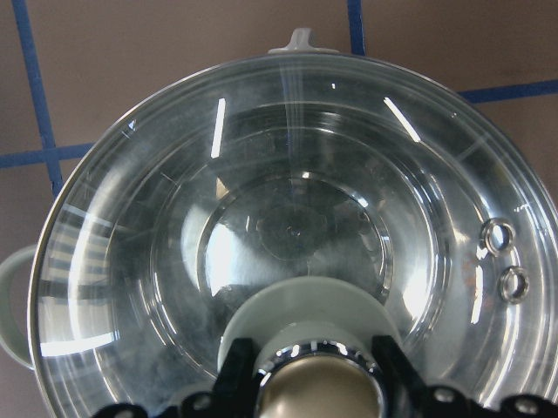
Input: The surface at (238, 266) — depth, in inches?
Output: About 10.4 in
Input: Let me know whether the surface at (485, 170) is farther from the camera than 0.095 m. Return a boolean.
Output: True
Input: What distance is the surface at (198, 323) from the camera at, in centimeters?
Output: About 25.9 cm
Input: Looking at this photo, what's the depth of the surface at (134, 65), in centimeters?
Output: About 29.5 cm
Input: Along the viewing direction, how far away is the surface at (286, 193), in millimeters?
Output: About 256 mm
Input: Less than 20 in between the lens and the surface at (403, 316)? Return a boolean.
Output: True
